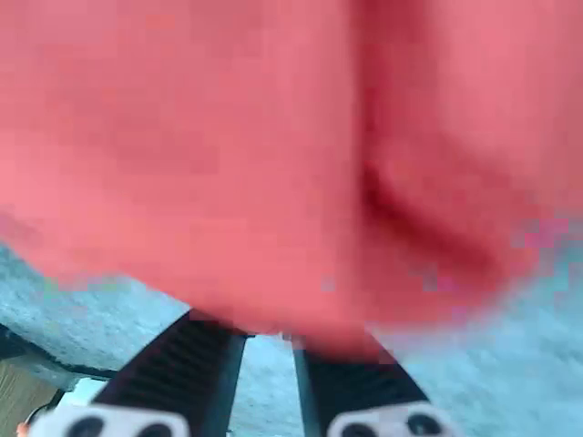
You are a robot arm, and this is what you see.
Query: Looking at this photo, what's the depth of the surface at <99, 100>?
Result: Around 10.3 centimeters
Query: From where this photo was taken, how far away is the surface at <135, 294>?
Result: Around 16.7 centimeters
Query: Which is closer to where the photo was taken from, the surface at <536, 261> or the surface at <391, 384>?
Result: The surface at <391, 384>
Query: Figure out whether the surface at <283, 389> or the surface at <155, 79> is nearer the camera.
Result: The surface at <155, 79>
